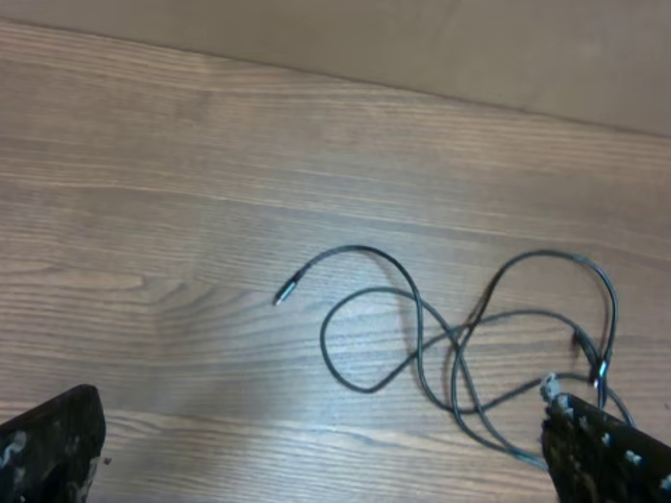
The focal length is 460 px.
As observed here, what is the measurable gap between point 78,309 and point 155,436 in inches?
5.43

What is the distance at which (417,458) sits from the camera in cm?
44.1

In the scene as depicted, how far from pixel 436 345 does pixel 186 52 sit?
16.40 inches

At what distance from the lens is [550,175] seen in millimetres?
539

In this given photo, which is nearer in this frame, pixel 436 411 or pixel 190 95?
pixel 436 411

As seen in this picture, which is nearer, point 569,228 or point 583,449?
point 583,449

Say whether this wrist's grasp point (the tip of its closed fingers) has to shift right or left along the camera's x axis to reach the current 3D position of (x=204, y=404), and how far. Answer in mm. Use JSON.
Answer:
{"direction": "left", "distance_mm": 119}

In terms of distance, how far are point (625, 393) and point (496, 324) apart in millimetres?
162

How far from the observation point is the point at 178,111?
1.575 feet

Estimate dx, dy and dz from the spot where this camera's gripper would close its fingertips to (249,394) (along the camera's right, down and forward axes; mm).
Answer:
(-79, 102, 333)

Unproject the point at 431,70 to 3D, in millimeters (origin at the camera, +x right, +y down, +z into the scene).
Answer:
(104, -198, 496)

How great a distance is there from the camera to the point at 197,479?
405mm

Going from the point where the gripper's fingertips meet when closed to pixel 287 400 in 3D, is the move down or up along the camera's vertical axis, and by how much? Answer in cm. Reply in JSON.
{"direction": "down", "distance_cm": 10.8}

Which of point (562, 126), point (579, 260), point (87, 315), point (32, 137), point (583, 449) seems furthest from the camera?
point (562, 126)

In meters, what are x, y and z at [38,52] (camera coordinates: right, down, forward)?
(-0.312, -0.209, 0.468)

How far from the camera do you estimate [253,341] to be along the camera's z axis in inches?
17.32

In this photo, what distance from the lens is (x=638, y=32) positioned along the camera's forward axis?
420 mm

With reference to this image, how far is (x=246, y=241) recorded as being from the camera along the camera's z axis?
1.513 feet

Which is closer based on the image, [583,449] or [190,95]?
[583,449]

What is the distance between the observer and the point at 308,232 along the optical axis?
1.555 ft

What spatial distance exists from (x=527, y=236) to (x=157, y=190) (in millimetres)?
405

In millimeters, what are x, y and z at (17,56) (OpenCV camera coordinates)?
(-332, -203, 464)

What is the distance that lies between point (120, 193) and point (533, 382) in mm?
467

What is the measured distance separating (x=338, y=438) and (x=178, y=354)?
0.566 ft

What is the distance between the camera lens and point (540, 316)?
1.629 ft

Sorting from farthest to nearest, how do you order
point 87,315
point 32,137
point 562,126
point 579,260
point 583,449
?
point 562,126 > point 579,260 > point 32,137 > point 87,315 > point 583,449

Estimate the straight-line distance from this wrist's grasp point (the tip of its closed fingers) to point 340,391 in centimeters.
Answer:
36.3
